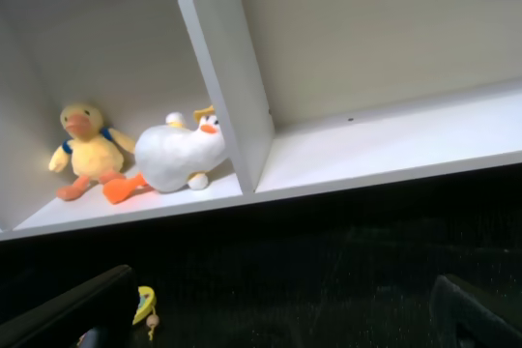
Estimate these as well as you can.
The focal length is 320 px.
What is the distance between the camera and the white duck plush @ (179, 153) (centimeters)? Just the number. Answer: 34.0
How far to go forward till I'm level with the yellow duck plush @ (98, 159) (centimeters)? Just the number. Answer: 31.4
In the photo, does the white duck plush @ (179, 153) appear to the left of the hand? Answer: Yes
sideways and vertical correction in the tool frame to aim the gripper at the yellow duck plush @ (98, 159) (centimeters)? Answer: left 26.7; down 11.0
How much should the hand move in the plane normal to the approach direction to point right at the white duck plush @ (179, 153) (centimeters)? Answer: left 12.2; down 6.5
